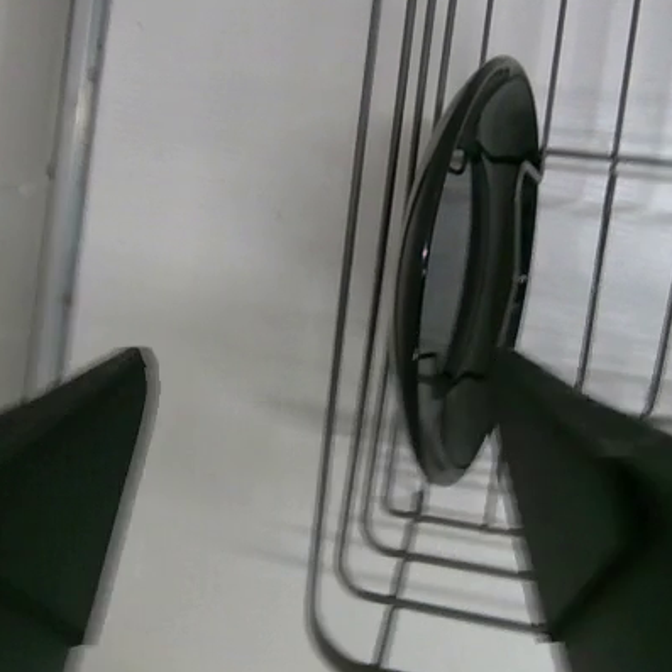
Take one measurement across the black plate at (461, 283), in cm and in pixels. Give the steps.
Physical span ≈ 13.2 cm
Edges: (432, 482), (493, 60)
Span in pixels = √((493 − 432)² + (482 − 60)²) = 426 px
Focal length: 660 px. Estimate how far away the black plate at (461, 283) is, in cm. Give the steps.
Depth = focal length × physical span ÷ span in pixels = 660 × 13.2 ÷ 426 = 20.5 cm
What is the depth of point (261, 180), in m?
0.33
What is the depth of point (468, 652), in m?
0.33
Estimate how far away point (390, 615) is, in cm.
33.0
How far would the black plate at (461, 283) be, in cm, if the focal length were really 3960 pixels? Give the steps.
Depth = focal length × physical span ÷ span in pixels = 3960 × 13.2 ÷ 426 = 122.7 cm
